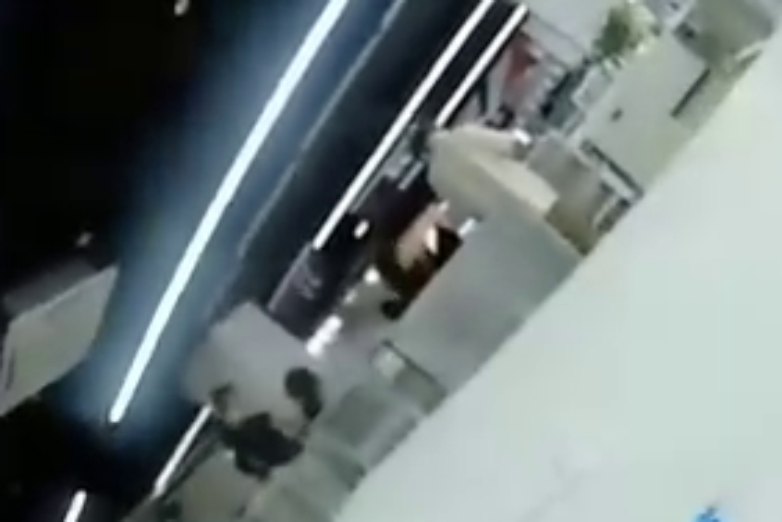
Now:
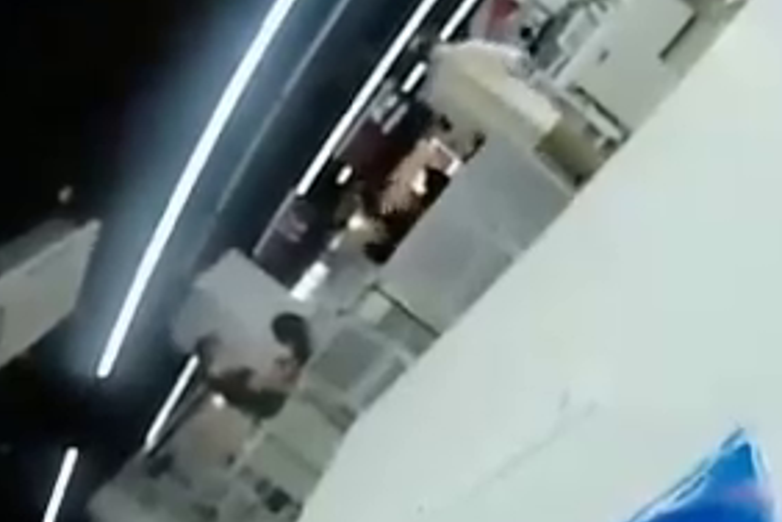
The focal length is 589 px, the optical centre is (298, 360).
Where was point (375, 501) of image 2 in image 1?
out of view
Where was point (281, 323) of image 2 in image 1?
[293, 378]
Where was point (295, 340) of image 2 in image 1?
[306, 396]
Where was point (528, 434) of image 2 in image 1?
[524, 500]
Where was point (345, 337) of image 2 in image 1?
[356, 394]
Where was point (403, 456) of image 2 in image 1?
[406, 516]
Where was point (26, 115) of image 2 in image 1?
[48, 159]
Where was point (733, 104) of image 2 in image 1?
[735, 171]
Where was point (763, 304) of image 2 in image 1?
[750, 377]
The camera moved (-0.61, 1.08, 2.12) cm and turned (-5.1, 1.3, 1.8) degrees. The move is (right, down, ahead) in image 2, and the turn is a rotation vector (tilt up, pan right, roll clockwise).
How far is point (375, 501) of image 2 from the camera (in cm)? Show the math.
Match in image 1: out of view, so can't triangulate
Depth by eye ≈ 78.3 cm
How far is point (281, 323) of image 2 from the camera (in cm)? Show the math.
Match in image 1: (293, 378)
Lens distortion: small
With the camera's turn undone = (293, 378) rotated by (5.1, -1.3, -1.8) degrees = (279, 326)
Disparity in y = 326 - 323 = 3 px, too small to triangulate
Depth by eye ≈ 323.2 cm
